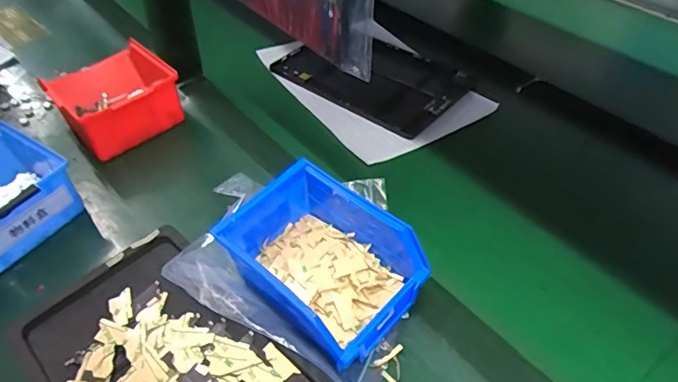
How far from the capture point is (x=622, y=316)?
42.3cm

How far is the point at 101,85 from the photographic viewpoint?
701 mm

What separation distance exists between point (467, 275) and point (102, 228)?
37.7 centimetres

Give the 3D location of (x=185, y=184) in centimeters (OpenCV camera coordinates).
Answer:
(-18.6, -0.8, 58.0)

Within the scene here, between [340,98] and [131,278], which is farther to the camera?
[340,98]

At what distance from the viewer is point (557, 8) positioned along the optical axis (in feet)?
3.416

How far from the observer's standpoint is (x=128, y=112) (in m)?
0.535

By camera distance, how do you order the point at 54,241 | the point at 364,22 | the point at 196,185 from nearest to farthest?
the point at 364,22, the point at 54,241, the point at 196,185

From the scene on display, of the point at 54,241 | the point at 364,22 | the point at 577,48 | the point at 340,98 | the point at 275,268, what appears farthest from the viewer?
the point at 577,48

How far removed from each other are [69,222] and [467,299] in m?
0.415

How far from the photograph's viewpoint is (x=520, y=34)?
42.27 inches

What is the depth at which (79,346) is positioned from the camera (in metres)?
0.375

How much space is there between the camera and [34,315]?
0.401 metres

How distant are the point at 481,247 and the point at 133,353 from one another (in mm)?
321

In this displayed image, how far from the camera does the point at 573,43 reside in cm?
107.7

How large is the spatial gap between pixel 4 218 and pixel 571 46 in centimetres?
108.8

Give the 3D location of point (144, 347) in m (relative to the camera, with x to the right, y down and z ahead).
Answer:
(-0.151, 0.121, 0.367)

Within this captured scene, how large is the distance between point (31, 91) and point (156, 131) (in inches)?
15.35

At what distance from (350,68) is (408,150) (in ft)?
0.674

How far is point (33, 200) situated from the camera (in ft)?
1.483

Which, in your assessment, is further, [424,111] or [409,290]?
[424,111]

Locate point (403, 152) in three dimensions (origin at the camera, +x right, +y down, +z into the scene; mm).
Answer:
(74, -43, 560)

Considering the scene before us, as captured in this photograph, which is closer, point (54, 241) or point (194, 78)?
point (54, 241)
